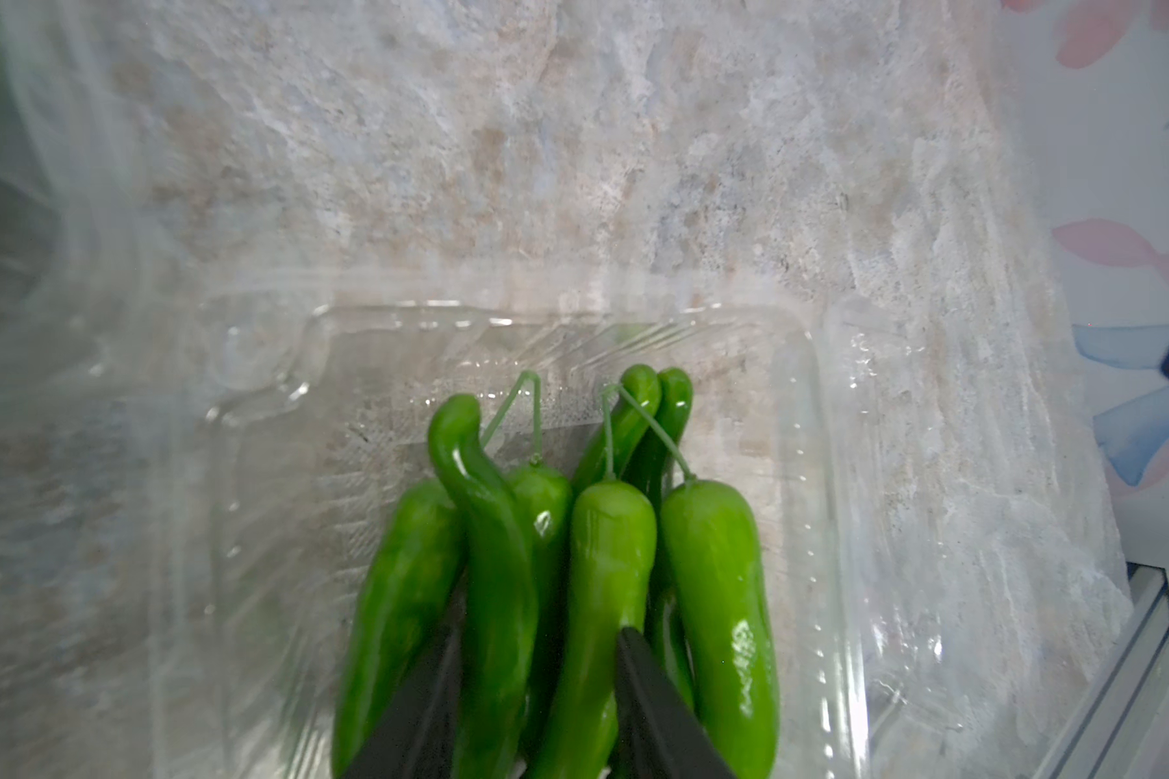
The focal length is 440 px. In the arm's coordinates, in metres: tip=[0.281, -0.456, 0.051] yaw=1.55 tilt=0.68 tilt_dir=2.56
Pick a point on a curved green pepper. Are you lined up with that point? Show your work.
Curved green pepper: at (415, 569)
Going straight down, the gripper lands at: (538, 643)
Error right in the image ~ -0.025 m
Error up in the image ~ 0.015 m
Image right, in the arm's axes = (cos(yaw), sin(yaw)) = (cos(1.55), sin(1.55)) = (0.021, 1.000)
Image up, in the arm's axes = (-sin(yaw), cos(yaw)) = (-1.000, 0.021)
Move = error right * image right + error up * image up = -0.025 * (0.021, 1.000) + 0.015 * (-1.000, 0.021) = (-0.016, -0.025) m
Target = tip + move = (0.281, -0.456) + (-0.016, -0.025) = (0.265, -0.481) m
Length of the move = sqrt((-0.016)**2 + (-0.025)**2) = 0.030 m
Lined up (within 0.02 m)? 0.030 >= 0.02, so no
